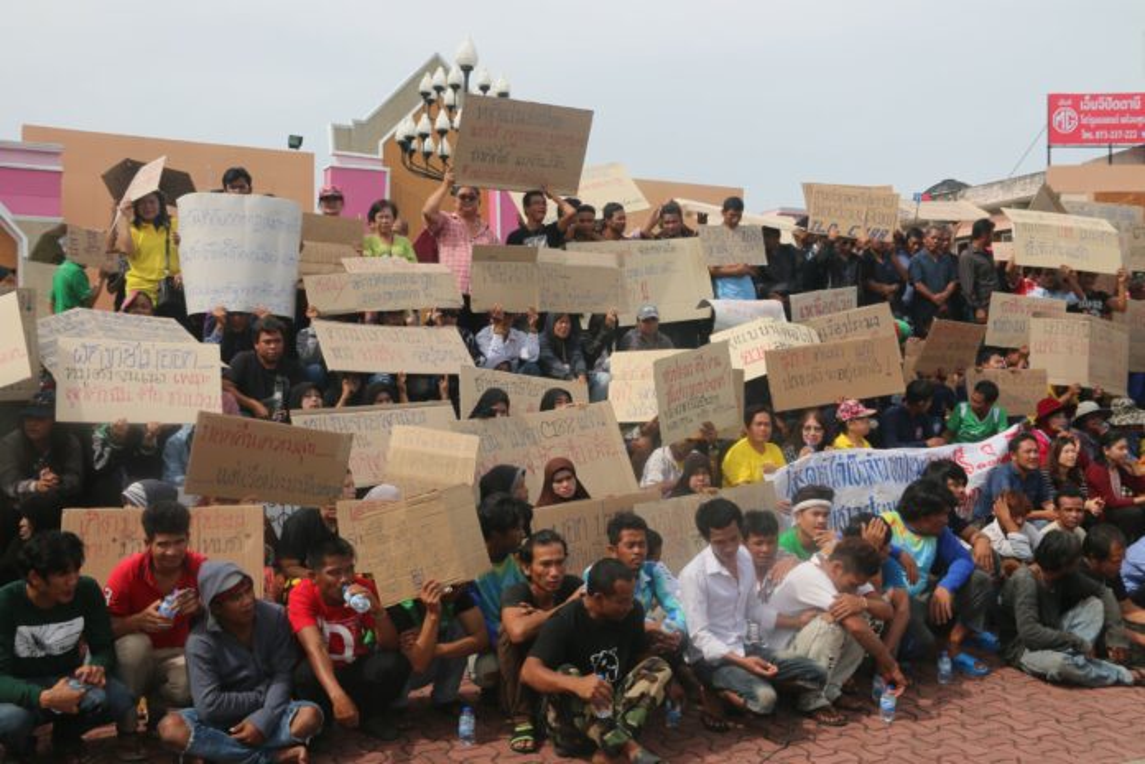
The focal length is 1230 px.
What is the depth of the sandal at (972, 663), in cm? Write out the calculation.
Edges: (950, 657), (989, 673)
Actual size ~ 24.9 cm
Apparent size = sqrt((989 - 950)**2 + (673 - 657)**2) = 42 px
Depth = focal length * actual size / apparent size = 1230 * 24.9 / 42 = 729.2 cm
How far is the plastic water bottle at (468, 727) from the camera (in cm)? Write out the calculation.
Edges: (466, 705), (467, 745)
Actual size ~ 19.2 cm
Apparent size = sqrt((467 - 466)**2 + (745 - 705)**2) = 40 px
Depth = focal length * actual size / apparent size = 1230 * 19.2 / 40 = 590.4 cm
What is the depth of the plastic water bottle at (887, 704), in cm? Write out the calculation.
Edges: (889, 685), (887, 723)
Actual size ~ 19.8 cm
Apparent size = sqrt((889 - 887)**2 + (723 - 685)**2) = 38 px
Depth = focal length * actual size / apparent size = 1230 * 19.8 / 38 = 640.9 cm
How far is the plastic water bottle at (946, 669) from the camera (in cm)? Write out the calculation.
Edges: (945, 650), (945, 683)
Actual size ~ 19.4 cm
Apparent size = 683 - 650 = 33 px
Depth = focal length * actual size / apparent size = 1230 * 19.4 / 33 = 723.1 cm
